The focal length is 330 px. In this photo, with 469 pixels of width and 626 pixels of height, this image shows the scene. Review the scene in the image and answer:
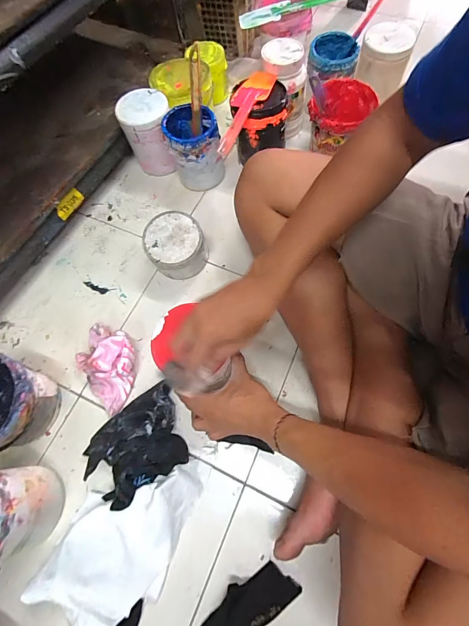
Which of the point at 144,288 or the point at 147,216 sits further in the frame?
the point at 147,216

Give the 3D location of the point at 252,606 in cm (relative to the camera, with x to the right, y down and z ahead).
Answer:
(2.6, 35.8, 46.0)

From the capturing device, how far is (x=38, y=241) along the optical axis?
24.16 inches

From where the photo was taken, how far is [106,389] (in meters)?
0.558

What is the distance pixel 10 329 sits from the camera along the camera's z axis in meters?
0.628

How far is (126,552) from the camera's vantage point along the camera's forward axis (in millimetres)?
474

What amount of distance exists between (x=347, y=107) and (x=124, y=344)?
634mm

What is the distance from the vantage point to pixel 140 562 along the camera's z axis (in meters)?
0.473

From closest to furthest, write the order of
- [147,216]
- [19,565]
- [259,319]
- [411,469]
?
[411,469] → [259,319] → [19,565] → [147,216]

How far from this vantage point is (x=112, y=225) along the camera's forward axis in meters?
0.684

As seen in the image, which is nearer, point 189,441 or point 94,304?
point 189,441

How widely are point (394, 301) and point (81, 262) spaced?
0.577 meters

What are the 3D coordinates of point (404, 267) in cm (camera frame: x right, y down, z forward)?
(23.0, -6.7, 42.7)

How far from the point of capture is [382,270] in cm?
43.3

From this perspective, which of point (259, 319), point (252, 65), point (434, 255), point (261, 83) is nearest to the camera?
point (259, 319)

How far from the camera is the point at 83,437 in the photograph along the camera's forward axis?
1.835 feet

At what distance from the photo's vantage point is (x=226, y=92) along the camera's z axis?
2.538ft

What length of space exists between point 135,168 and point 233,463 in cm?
62.6

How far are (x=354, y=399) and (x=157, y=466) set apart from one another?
29.5cm

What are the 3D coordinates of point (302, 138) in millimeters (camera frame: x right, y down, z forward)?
(162, -420, 716)

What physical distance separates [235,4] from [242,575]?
1.087 metres

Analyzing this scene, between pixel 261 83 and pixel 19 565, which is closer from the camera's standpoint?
pixel 19 565

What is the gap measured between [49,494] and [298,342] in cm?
40.6
